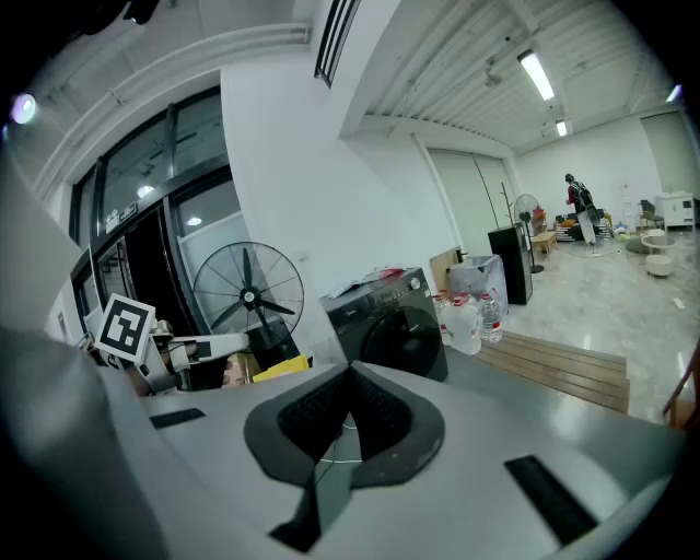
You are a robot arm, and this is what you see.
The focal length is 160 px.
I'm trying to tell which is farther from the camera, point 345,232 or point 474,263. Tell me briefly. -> Point 474,263 is more distant.
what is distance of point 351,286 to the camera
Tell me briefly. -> The depth is 1.04 metres.
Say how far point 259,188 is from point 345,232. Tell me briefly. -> Best guess: 0.88 metres.
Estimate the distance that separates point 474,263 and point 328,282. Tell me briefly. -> My estimate is 1.80 metres.
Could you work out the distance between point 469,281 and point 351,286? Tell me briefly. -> approx 1.36 metres
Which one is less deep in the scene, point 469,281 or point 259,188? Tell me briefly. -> Going with point 259,188.
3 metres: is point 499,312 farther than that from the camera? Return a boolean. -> False
